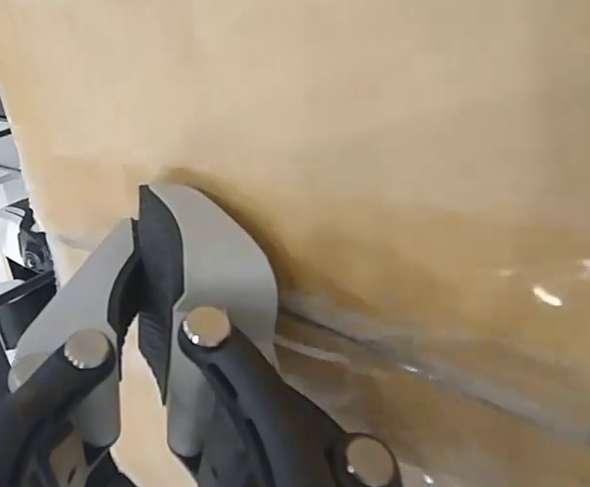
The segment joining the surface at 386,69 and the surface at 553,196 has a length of 0.028 metres.
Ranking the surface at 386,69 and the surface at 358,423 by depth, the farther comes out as the surface at 358,423.
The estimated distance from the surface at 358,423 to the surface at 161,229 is 0.062 metres.
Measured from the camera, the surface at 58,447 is 0.072 metres away.
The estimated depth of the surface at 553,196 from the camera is 0.071 metres.
